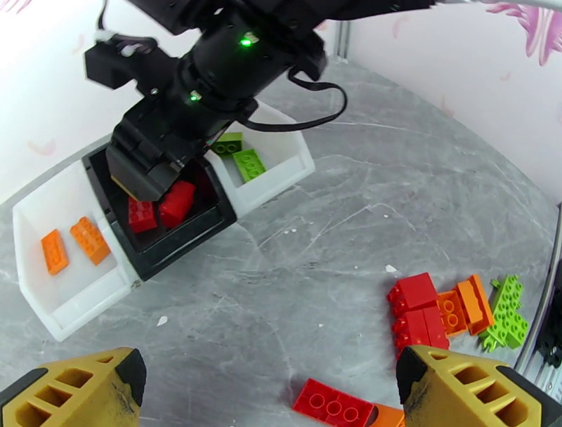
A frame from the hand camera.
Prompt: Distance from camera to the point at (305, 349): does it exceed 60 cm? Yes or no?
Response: no

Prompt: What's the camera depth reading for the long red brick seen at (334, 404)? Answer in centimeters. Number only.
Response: 20.4

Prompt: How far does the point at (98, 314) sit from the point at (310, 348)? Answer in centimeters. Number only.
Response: 21.1

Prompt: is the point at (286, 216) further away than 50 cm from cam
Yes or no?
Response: no

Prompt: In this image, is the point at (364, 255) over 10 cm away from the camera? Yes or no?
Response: yes

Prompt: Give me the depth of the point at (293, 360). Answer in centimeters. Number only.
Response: 24.8

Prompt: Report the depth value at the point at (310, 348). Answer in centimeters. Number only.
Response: 25.5

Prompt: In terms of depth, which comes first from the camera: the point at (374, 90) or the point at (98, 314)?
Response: point at (98, 314)

